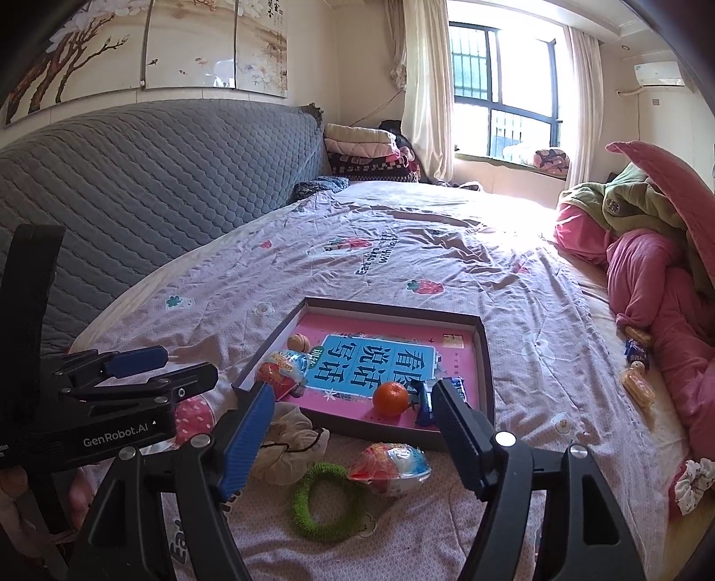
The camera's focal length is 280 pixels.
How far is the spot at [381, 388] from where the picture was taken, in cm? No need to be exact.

30

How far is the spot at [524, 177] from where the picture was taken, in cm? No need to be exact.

219

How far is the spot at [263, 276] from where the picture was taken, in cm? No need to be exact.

59

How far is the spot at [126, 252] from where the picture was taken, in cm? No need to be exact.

55

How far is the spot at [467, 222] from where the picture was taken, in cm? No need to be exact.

85

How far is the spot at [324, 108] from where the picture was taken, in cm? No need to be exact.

199

